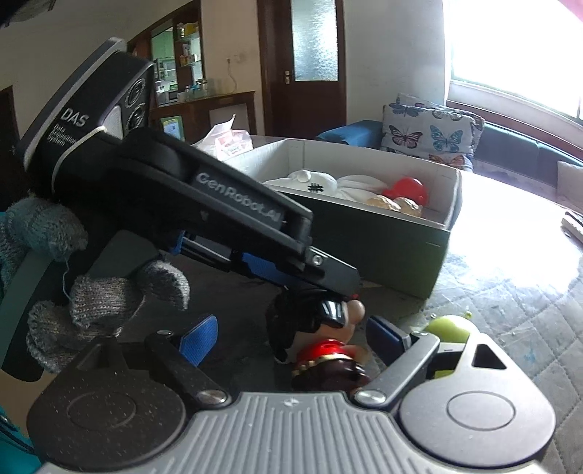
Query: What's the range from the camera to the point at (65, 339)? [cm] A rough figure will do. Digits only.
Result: 10
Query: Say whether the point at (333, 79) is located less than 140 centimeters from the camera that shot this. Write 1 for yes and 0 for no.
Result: 0
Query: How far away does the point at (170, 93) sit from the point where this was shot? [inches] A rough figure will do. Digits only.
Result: 148
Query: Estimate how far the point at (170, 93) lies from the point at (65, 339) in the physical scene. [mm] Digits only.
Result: 4995
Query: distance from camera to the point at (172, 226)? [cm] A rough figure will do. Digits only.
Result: 11
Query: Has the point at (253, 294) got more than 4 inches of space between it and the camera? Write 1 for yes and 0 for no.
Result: 1
